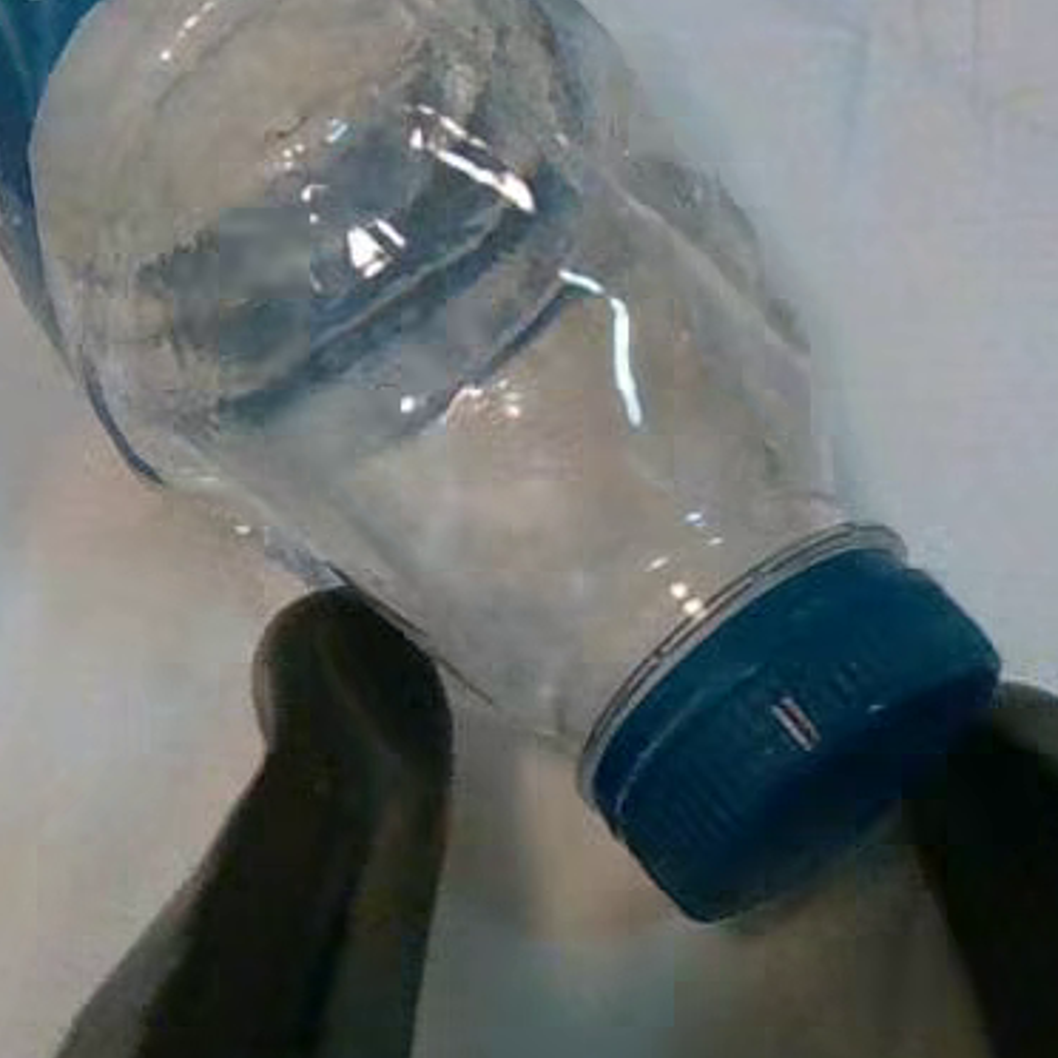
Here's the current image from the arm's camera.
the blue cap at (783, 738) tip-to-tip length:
30 mm
